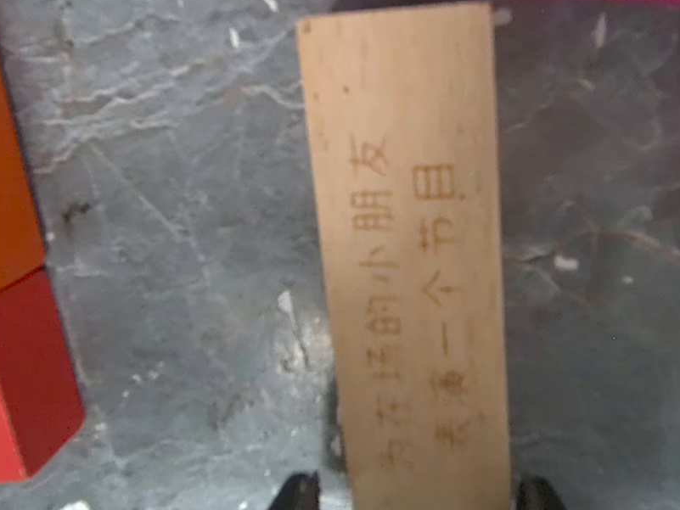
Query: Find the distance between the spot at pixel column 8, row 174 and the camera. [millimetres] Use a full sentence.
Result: In camera coordinates, the spot at pixel column 8, row 174 has a depth of 101mm.
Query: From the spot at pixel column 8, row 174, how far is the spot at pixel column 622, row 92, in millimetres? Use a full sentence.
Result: The segment joining the spot at pixel column 8, row 174 and the spot at pixel column 622, row 92 has a length of 98mm.
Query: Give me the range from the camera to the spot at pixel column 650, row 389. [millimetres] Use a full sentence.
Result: The camera is separated from the spot at pixel column 650, row 389 by 94mm.
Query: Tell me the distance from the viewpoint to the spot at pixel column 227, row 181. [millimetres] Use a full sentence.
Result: Measured from the camera, the spot at pixel column 227, row 181 is 99mm away.
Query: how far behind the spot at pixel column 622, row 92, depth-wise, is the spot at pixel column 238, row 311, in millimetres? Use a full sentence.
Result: Along the optical axis, the spot at pixel column 238, row 311 is offset behind the spot at pixel column 622, row 92 by 30mm.
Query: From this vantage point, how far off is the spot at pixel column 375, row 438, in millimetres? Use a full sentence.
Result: The camera's distance to the spot at pixel column 375, row 438 comes out to 91mm.
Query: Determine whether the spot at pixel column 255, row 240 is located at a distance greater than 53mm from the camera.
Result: Yep
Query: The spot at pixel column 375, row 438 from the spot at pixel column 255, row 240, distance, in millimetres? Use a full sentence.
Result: The Euclidean distance from the spot at pixel column 375, row 438 to the spot at pixel column 255, row 240 measures 36mm.
